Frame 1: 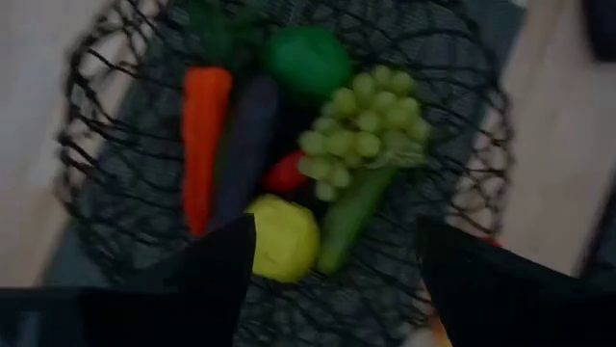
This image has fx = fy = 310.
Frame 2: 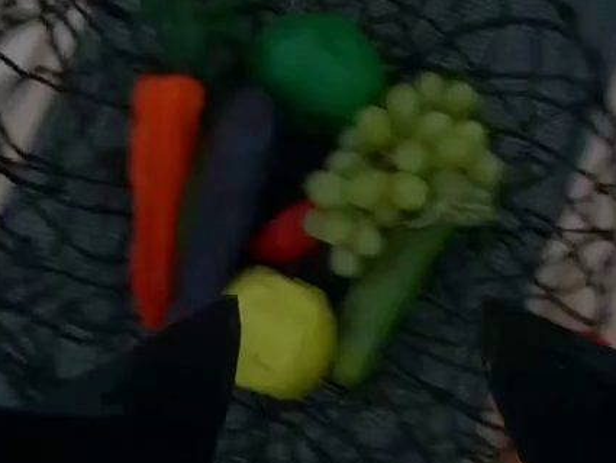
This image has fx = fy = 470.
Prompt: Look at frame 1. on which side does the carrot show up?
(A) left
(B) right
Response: A

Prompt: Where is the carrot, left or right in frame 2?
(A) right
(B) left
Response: B

